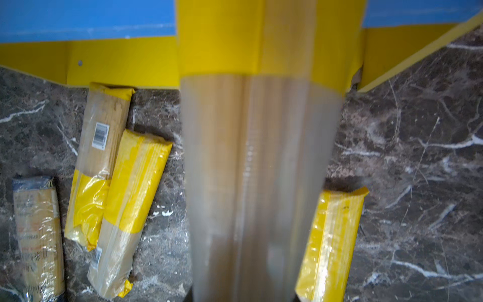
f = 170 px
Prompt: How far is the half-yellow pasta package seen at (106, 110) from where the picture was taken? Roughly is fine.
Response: 11 in.

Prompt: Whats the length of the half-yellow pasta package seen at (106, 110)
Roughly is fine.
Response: 10 in.

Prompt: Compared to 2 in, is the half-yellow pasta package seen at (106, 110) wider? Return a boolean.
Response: True

